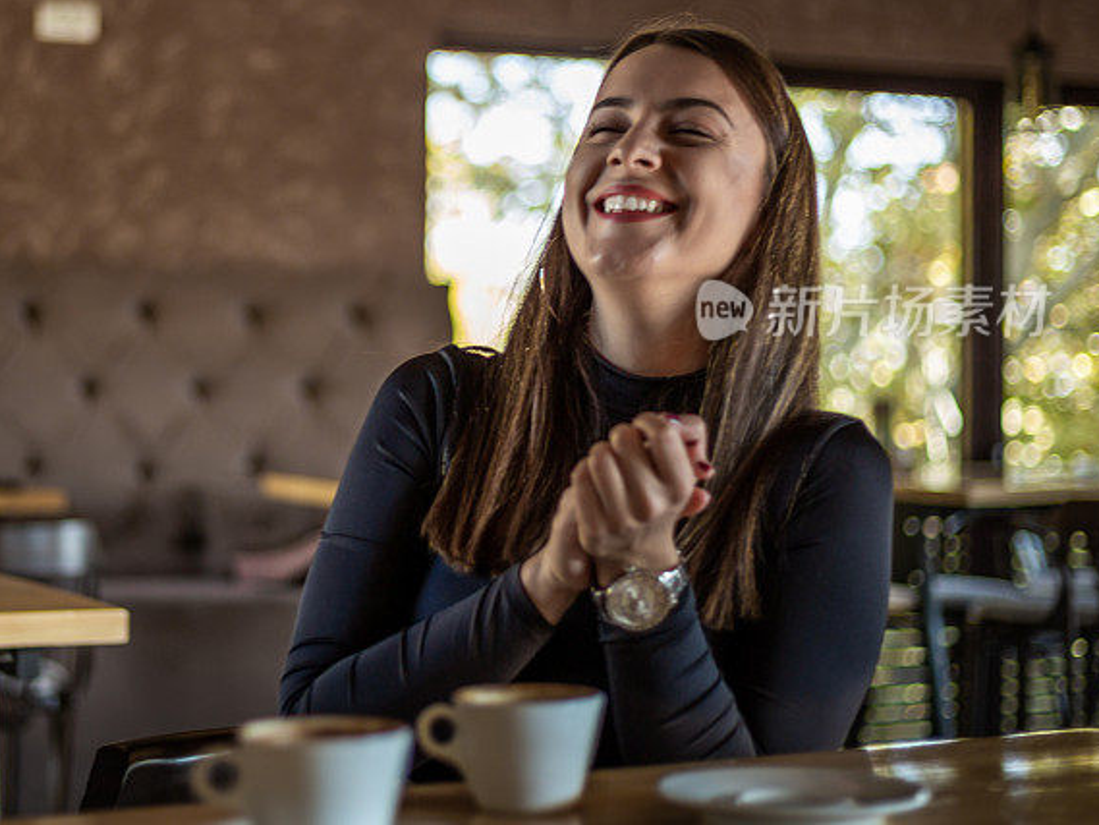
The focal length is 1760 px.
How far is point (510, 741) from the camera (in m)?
0.99
